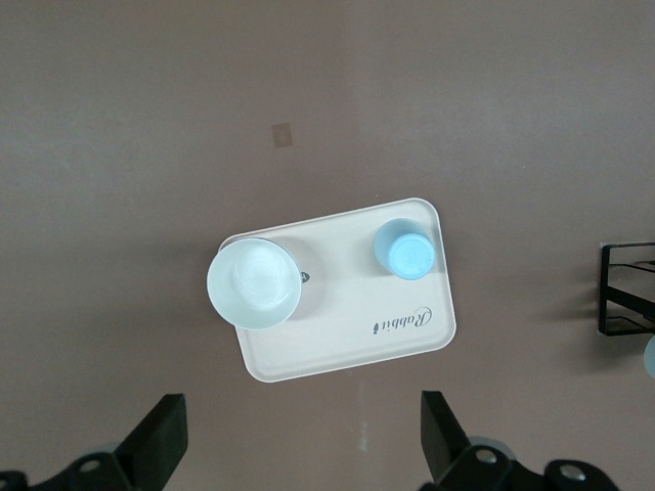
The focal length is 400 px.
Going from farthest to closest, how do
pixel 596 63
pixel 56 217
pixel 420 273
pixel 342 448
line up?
pixel 342 448 > pixel 56 217 > pixel 596 63 > pixel 420 273

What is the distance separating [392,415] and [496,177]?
14.85 inches

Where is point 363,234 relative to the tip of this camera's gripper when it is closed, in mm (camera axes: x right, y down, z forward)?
(56, -83, 384)

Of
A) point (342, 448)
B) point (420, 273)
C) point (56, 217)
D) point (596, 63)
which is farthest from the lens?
point (342, 448)

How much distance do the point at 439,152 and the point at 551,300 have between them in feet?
0.874

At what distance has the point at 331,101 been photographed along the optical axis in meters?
0.521

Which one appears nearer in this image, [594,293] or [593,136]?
[593,136]

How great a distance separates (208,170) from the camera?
535 millimetres

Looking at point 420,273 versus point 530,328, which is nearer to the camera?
point 420,273

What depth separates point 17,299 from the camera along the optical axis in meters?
0.566

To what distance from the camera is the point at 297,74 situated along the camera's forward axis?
0.515 metres

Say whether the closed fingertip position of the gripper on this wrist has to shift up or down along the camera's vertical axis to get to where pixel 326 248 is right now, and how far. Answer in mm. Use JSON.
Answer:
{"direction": "up", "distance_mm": 65}

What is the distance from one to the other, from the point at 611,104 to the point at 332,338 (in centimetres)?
49.2

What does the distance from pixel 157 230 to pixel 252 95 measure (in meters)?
0.226

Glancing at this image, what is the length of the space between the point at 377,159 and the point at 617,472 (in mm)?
606

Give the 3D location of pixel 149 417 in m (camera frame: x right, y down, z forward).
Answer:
(-0.060, 0.055, 0.130)

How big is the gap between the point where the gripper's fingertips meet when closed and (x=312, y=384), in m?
0.444

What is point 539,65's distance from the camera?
513mm

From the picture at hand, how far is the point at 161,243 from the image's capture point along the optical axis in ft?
1.811

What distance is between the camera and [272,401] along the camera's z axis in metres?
0.591

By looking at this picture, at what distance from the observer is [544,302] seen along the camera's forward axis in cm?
56.6

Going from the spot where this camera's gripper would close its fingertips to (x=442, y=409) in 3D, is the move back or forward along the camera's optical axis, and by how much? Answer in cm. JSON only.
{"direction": "back", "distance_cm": 3.3}

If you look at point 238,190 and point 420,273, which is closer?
point 420,273

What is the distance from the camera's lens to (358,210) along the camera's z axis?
542mm

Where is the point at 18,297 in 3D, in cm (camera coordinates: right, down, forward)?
(-44.9, 6.8, 56.6)

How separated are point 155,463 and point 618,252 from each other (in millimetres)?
631

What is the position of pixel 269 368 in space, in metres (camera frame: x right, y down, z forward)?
(-0.089, 0.174, 0.580)
